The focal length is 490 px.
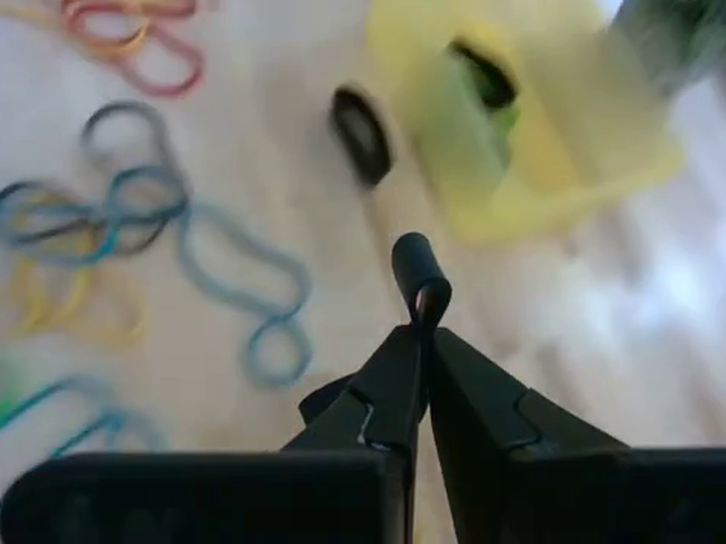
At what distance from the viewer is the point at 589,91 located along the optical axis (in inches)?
12.05

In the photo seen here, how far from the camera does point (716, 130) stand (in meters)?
0.394

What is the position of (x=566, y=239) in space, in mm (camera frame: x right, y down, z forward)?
(127, -20, 302)

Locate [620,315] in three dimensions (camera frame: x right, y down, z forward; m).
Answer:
(0.158, 0.026, 0.293)

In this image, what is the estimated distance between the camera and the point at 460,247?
0.909ft

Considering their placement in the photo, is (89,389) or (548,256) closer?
(89,389)

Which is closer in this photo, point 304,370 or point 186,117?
point 304,370

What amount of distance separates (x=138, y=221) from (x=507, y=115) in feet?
0.756

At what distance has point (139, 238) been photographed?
22.8 centimetres

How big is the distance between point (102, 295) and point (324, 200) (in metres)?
0.113

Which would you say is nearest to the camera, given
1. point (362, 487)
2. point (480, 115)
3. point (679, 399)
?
point (362, 487)

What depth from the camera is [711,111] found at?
0.402 meters

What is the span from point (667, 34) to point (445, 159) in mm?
199

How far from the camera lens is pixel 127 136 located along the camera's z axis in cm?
24.4

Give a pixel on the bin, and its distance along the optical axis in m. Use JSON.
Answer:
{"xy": [570, 127], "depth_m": 0.326}

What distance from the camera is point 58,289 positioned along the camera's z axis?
8.29 inches

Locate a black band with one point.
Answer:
(419,280)

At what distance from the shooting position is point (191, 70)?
268mm

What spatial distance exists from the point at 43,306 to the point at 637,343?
309mm
